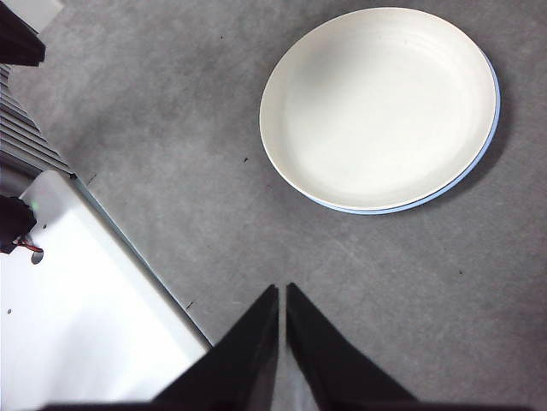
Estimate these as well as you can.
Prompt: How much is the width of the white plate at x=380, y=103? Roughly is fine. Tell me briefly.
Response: The white plate at x=380, y=103 is approximately 20 centimetres in width.

